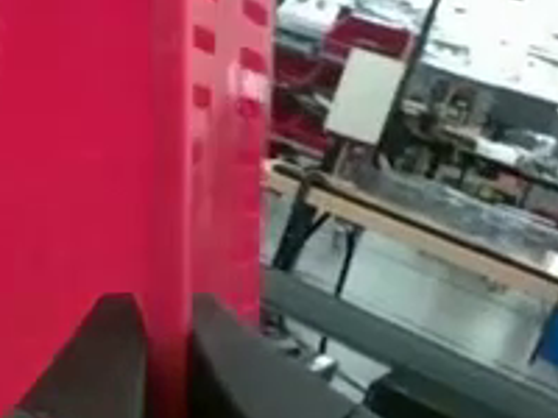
What distance separates point (481, 23) from the camera?
a: 335.2 cm
b: 186.5 cm
a
What distance separates point (394, 190) from the camera?
a: 2381.3 cm
b: 510.4 cm
c: 1102.4 cm
d: 236.3 cm
d
What distance separates point (129, 399) from the camera?
a: 3.9 cm
b: 7.7 cm
c: 1.9 cm
b
What distance separates point (9, 402) from the camera?
a: 56.2 cm
b: 30.2 cm
c: 8.8 cm
d: 16.3 cm
d
What distance separates point (112, 104) from the camera?
a: 16.3 cm
b: 25.9 cm
a
What distance separates point (87, 110) from the camera?
a: 16.4 cm
b: 35.2 cm
c: 75.8 cm
a
